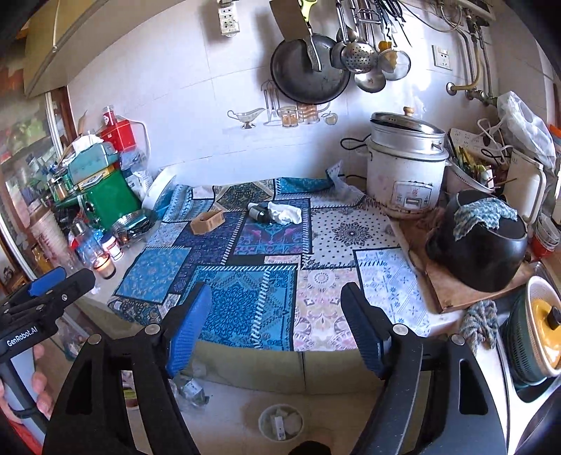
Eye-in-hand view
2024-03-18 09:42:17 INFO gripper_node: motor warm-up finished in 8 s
I wonder if the surface at column 239, row 404 is further away from the camera than the small cardboard box at column 208, row 221. Answer yes or no.
yes

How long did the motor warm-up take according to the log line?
The motor warm-up took 8 s.

What's the distance between the crumpled white tissue at column 286, row 212 and the point at column 258, row 211? Give it in cm. Use a full sentence.
A string stretched from the crumpled white tissue at column 286, row 212 to the point at column 258, row 211 would measure 8.6 cm.

Can you tell how far the point at column 258, row 211 is from the camera? Give it in cm. Use a full sentence.
The camera sees the point at column 258, row 211 at a depth of 63.0 cm.

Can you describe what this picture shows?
It shows a cluttered kitchen counter covered with blue and white patterned cloth or tiles, with pots, containers and hanging utensils around it and black gripper parts in the foreground.

the depth at the crumpled white tissue at column 286, row 212? Give it in cm. Use a full sentence.
The distance between the lens and the crumpled white tissue at column 286, row 212 is 59.9 cm.

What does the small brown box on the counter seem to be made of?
It seems to be made of cardboard.

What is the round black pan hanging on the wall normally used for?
Frying food

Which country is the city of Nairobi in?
Nairobi is in Kenya.

